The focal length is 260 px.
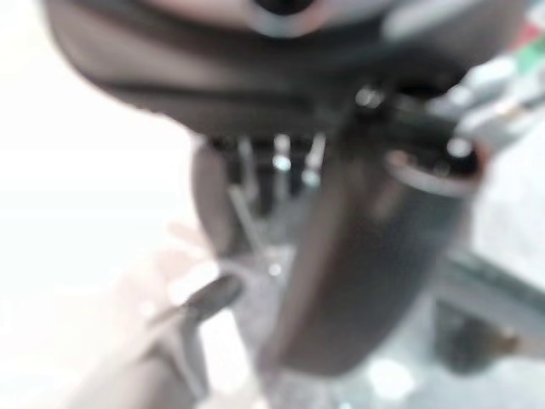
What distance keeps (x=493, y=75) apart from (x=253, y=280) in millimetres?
524

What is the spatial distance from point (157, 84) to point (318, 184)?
1.70 inches

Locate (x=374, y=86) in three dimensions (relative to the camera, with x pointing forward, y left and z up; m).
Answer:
(0.056, -0.019, 0.028)

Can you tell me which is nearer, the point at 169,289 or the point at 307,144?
the point at 307,144

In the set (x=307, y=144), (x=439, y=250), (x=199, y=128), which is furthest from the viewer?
(x=307, y=144)

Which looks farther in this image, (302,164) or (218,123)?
(302,164)

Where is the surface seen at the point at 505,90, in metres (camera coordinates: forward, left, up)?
(0.103, -0.089, 0.050)

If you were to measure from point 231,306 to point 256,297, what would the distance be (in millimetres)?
55

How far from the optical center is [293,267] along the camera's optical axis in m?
0.079

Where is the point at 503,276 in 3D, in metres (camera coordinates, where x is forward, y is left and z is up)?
(0.262, -0.223, -0.063)

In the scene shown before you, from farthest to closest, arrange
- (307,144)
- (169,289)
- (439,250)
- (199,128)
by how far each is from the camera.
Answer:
(169,289), (307,144), (199,128), (439,250)

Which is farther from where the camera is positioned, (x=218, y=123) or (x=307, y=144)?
(x=307, y=144)

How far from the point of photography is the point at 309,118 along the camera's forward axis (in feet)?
0.200

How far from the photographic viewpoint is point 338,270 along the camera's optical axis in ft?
0.209

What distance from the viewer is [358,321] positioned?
0.070 meters

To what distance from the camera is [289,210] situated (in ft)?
0.681

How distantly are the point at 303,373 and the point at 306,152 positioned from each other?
0.109m

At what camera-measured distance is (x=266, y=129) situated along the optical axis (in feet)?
0.225

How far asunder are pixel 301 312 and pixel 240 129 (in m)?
0.057

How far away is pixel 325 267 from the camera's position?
6.6cm

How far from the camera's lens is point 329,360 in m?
0.085

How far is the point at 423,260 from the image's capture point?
0.176 ft
